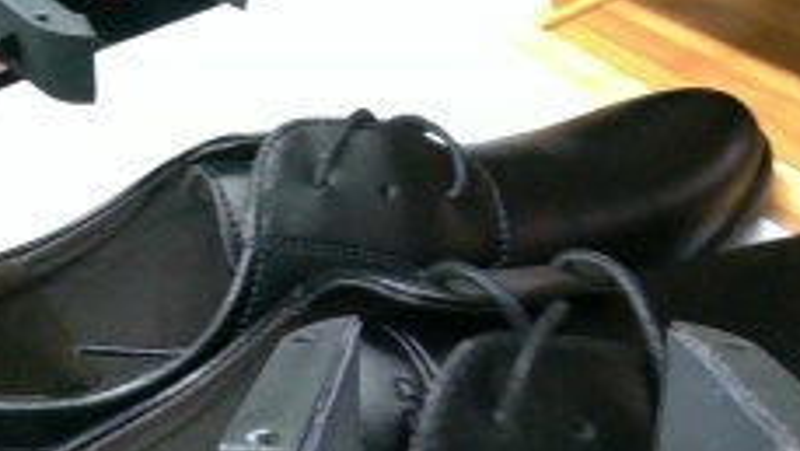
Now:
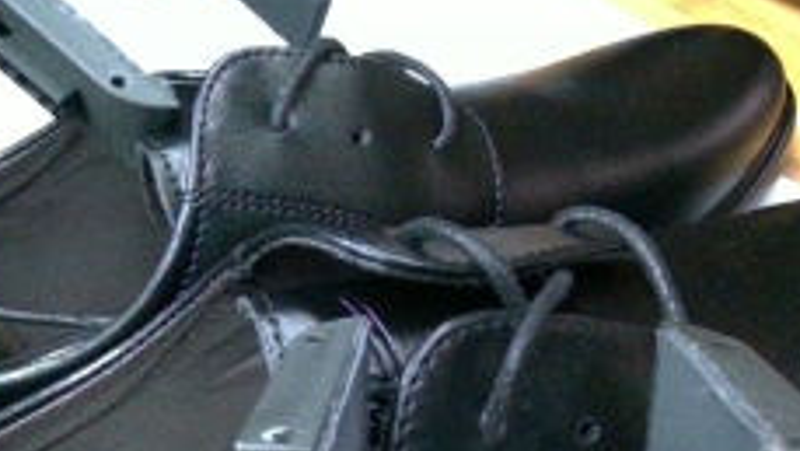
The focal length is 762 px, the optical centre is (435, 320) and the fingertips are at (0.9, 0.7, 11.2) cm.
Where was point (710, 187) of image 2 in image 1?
[694, 230]
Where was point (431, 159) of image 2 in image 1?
[446, 208]
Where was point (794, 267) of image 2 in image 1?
[766, 295]
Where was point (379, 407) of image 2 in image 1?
[415, 405]
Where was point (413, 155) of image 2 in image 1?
[431, 205]
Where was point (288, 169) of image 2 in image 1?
[329, 219]
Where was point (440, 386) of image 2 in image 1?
[464, 390]
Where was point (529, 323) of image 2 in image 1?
[533, 340]
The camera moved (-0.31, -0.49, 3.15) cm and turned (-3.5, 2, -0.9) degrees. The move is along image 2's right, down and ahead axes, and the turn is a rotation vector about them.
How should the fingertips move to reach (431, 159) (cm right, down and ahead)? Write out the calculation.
Match in image 1: (446, 208)
Lens distortion: small
Corrected for the turn = (446, 208) rotated by (3.5, -2, 0.9) degrees = (422, 160)
Shift in x = 422 - 431 = -9 px, too small to triangulate
Estimated depth ≈ 16.4 cm
Right of the camera = (x - centre x) * depth / focal length = (431 - 435) * 16.4 / 762 = -0.1 cm
Down from the camera = (y - centre y) * depth / focal length = (159 - 320) * 16.4 / 762 = -3.5 cm
Offset = (right, down, depth) - fingertips = (-0.1, -3.5, 16.4) - (0.9, 0.7, 11.2) = (-1.0, -4.2, 5.2) cm
Between the fingers? no
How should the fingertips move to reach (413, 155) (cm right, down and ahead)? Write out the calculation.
Match in image 1: (431, 205)
Lens distortion: small
Corrected for the turn = (431, 205) rotated by (3.5, -2, 0.9) degrees = (406, 157)
Shift in x = 406 - 413 = -7 px, too small to triangulate
Estimated depth ≈ 16.2 cm
Right of the camera = (x - centre x) * depth / focal length = (413 - 435) * 16.2 / 762 = -0.5 cm
Down from the camera = (y - centre y) * depth / focal length = (155 - 320) * 16.2 / 762 = -3.5 cm
Offset = (right, down, depth) - fingertips = (-0.5, -3.5, 16.2) - (0.9, 0.7, 11.2) = (-1.4, -4.2, 5.0) cm
Between the fingers? no
